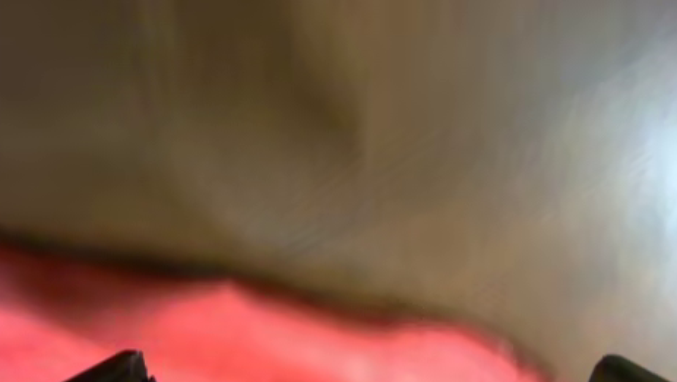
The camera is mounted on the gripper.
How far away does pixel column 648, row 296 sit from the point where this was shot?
16.5 cm.
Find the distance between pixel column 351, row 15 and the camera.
14.2 cm.
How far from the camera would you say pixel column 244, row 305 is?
18.9 cm.
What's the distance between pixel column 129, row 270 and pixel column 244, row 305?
4.7 cm.
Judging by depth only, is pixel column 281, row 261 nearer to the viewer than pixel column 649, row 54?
No.
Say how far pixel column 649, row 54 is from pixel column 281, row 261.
13.9 cm.
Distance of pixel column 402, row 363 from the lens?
19.0 cm.
